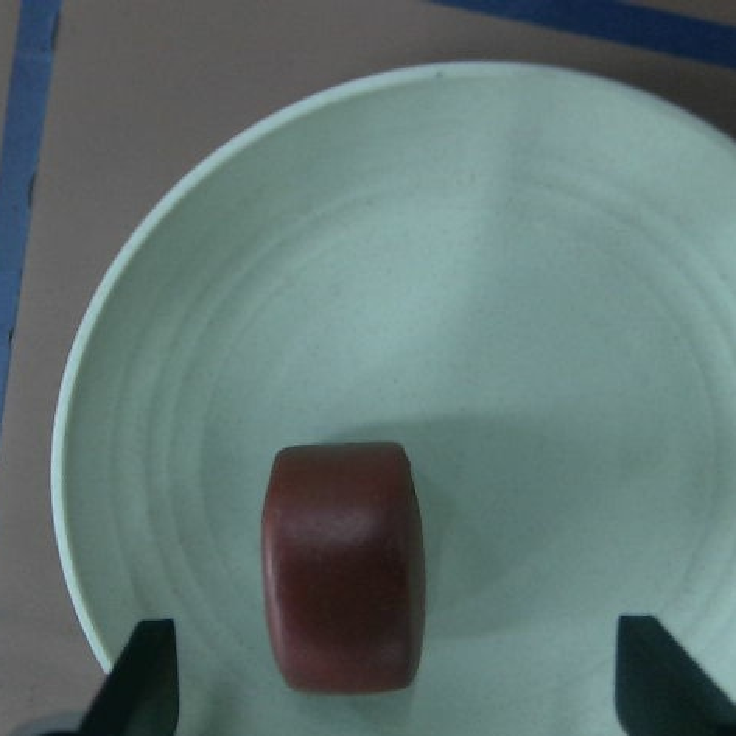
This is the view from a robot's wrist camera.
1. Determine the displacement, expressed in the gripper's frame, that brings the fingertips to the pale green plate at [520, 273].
Right 35mm / up 81mm / forward 31mm.
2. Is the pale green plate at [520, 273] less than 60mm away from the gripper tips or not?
Nope.
